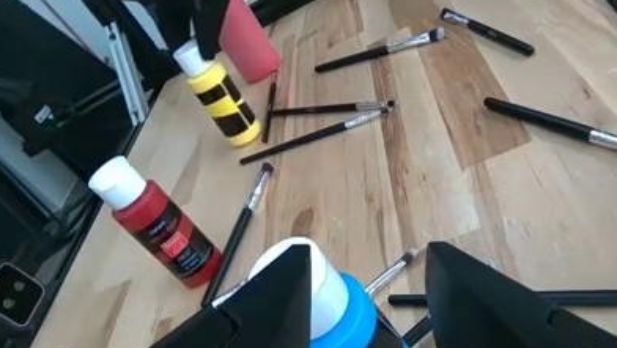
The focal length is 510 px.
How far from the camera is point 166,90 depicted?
750mm

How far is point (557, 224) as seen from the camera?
0.242 meters

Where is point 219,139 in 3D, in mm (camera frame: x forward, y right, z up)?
(523, -90, 35)

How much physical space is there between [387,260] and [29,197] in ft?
8.959

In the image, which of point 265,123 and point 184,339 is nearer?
point 184,339

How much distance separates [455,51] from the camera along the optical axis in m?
0.408

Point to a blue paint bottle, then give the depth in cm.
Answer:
(356, 347), 16.9 cm

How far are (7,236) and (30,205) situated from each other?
7.54 inches

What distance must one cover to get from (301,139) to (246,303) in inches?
13.82

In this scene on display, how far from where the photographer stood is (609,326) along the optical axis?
0.641 ft

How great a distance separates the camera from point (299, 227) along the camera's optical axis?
346mm

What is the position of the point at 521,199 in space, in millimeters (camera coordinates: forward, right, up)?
(265, 113, -13)

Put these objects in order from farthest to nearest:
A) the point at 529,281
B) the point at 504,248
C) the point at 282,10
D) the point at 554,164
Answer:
the point at 282,10 > the point at 554,164 > the point at 504,248 > the point at 529,281

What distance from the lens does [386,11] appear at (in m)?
0.543

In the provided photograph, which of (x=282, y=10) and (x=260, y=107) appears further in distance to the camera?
(x=282, y=10)

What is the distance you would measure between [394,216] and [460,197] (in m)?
0.041

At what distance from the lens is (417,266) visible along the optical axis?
268 mm

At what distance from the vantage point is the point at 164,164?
1.799ft
